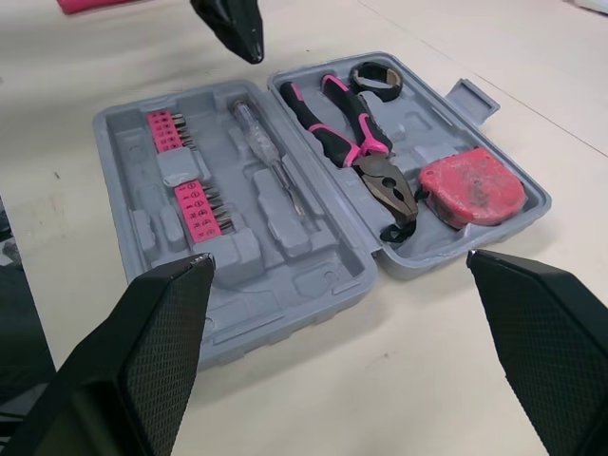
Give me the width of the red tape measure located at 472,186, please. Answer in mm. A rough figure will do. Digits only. 63
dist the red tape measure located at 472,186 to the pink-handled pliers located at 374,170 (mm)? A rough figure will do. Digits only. 61
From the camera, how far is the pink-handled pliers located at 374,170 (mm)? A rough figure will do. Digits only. 244
